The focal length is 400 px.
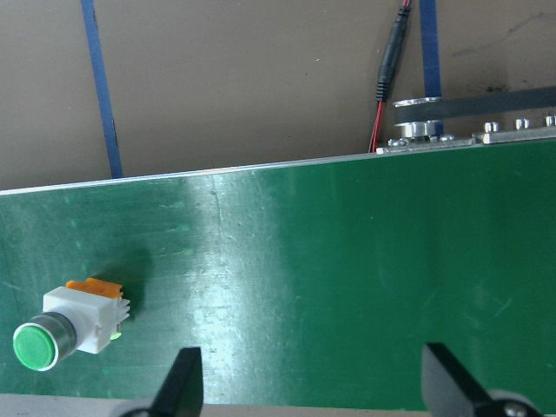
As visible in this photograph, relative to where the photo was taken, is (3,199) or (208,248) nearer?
(208,248)

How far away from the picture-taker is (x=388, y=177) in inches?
8.40

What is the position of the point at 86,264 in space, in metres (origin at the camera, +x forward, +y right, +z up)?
(0.263, -0.128, -0.037)

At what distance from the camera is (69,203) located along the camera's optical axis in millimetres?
257

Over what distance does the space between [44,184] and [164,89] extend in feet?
0.449

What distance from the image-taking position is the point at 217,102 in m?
0.295

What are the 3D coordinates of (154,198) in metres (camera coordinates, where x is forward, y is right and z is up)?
(0.245, -0.078, 0.006)

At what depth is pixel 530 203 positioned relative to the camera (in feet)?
0.663

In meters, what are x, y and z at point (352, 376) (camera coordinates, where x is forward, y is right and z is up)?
(0.237, 0.042, -0.099)

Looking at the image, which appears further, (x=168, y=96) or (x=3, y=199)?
(x=168, y=96)

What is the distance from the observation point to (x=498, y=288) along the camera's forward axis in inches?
8.38

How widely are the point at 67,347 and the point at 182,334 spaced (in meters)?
0.065

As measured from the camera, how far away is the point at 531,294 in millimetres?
210

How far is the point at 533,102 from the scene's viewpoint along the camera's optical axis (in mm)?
202

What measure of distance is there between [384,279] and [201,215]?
0.112 metres

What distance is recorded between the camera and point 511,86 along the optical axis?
0.254 m

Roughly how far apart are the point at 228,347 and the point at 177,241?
7.3 centimetres

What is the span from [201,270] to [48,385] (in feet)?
0.499

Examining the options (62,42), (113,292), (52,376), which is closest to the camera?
(113,292)

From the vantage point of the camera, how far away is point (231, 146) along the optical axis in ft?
0.981

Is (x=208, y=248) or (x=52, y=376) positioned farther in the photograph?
(x=52, y=376)

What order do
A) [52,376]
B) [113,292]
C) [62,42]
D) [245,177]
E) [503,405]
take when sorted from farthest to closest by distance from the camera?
[62,42] > [52,376] > [113,292] > [245,177] > [503,405]

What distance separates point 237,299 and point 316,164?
0.095 metres
